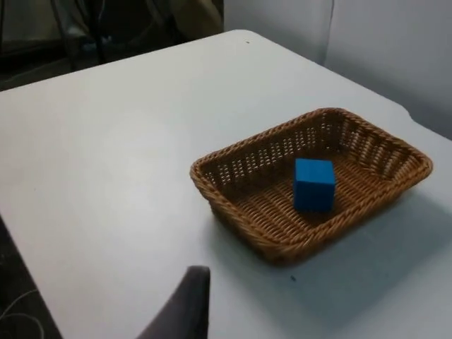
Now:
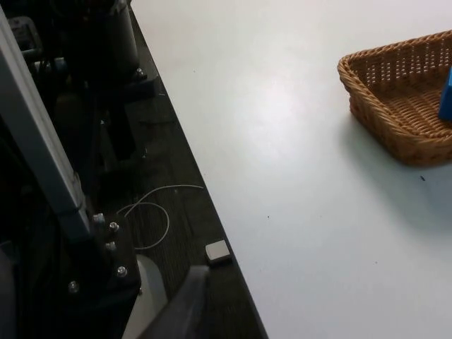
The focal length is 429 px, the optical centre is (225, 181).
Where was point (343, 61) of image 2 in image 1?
[195, 168]
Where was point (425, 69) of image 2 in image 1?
[274, 160]
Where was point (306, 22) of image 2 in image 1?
[155, 118]
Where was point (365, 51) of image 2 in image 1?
[215, 154]
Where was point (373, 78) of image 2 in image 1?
[228, 176]
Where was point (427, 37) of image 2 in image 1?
[269, 131]
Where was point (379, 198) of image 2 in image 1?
[255, 311]
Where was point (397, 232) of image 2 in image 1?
out of view
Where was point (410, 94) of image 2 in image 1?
[265, 186]
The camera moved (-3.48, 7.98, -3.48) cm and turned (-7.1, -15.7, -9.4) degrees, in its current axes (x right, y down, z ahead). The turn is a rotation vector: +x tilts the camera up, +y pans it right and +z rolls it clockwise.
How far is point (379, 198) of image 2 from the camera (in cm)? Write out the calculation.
In image 1: (255, 311)
Lens distortion: small
Corrected for the turn = (255, 311) rotated by (7.1, 15.7, 9.4) degrees = (357, 273)
Parallax in y = 273 − 198 = 75 px
Pixels from centre = 273 − 181 = 92 px
Depth = (focal length × move down − pixels from centre × move ahead) ÷ parallax = (429 × 7.98 − 92 × (-3.48)) ÷ 75 = (3423.42 − (-320.16)) ÷ 75 = 3743.58 ÷ 75 = 49.9 cm
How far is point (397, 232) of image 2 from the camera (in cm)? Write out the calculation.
In image 1: out of view, so can't triangulate
Depth ≈ 47.2 cm
